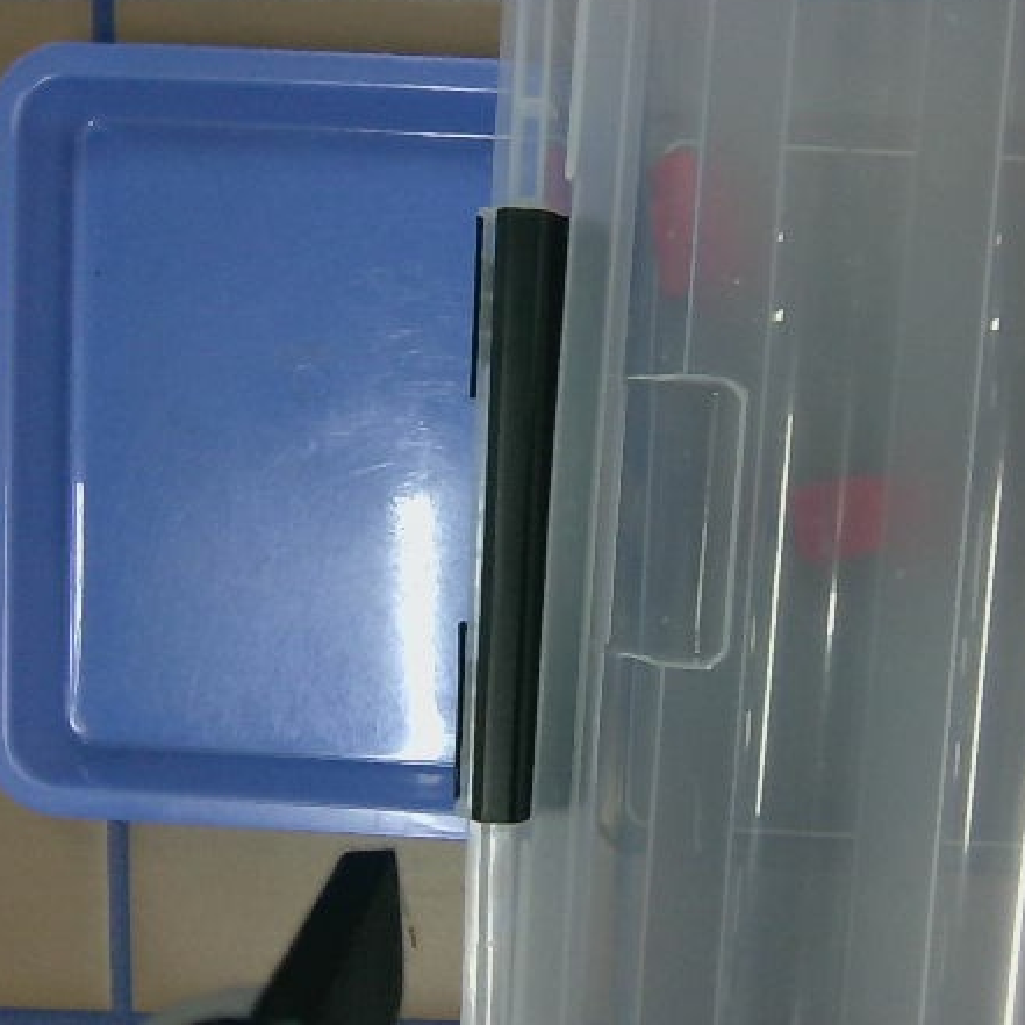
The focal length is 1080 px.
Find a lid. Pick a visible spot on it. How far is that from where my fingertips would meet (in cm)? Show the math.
Where the fingertips would meet: pixel (735, 857), depth ≈ 16.0 cm
Lid: pixel (231, 410), depth ≈ 48.2 cm
Forward = object depth - fingertip depth = 48.2 - 16.0 = 32.2 cm
Right of the fingertips ≈ -20.2 cm
Down from the fingertips ≈ -8.3 cm
Straight-line distance = √(forward² + right² + down²) = √(32.2² + (-20.2)² + (-8.3)²) = 38.9 cm
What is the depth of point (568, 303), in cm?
31.2
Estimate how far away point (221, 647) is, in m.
0.488
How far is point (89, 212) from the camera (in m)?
0.478
